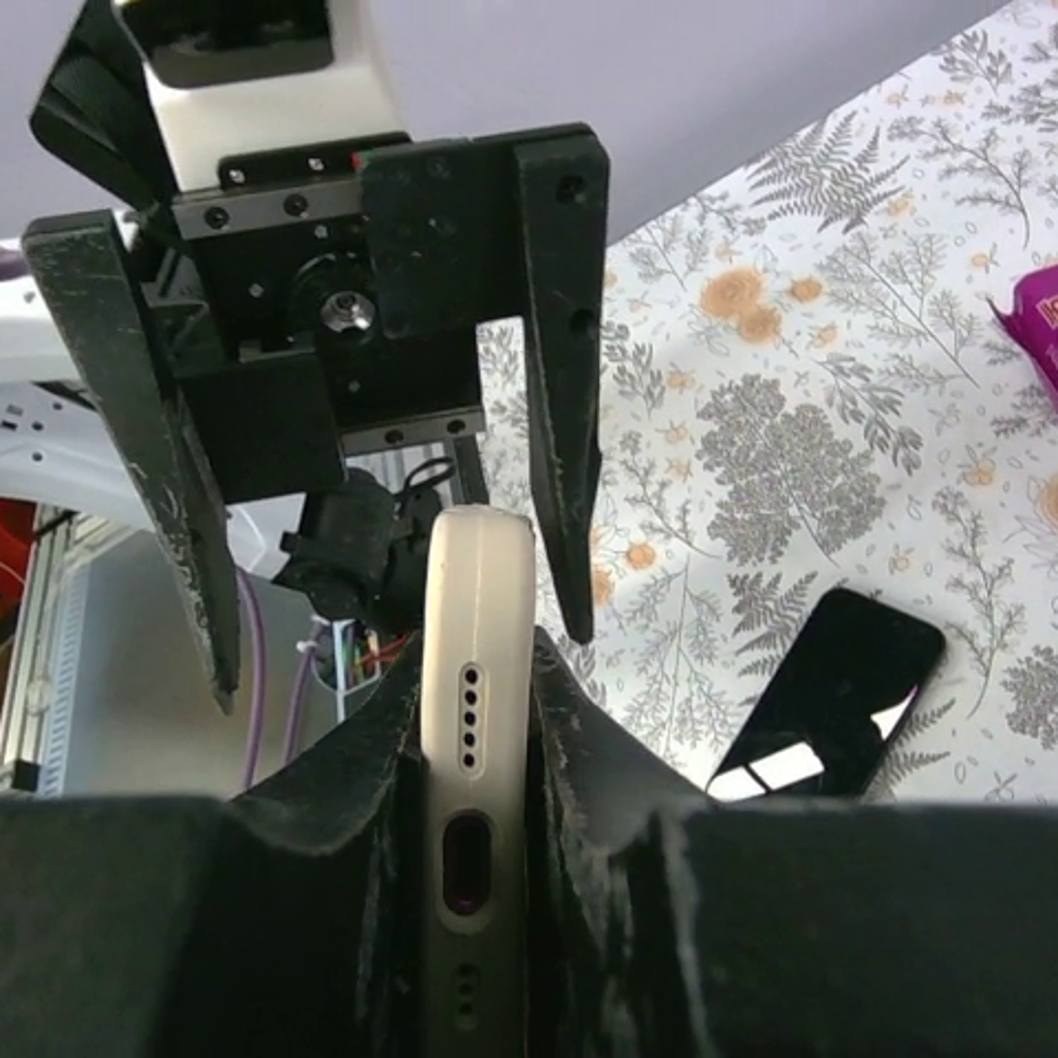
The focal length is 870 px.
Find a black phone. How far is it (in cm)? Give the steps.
Location: (845, 684)
Edges: (772, 680), (885, 749)
Size in pixels = sqrt((885 - 772)^2 + (749 - 680)^2) = 132 px
True size: about 6.8 cm
Depth = focal length * true size / size in pixels = 870 * 6.8 / 132 = 44.8 cm
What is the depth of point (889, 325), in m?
0.553
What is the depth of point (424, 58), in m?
0.639
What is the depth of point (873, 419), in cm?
53.0
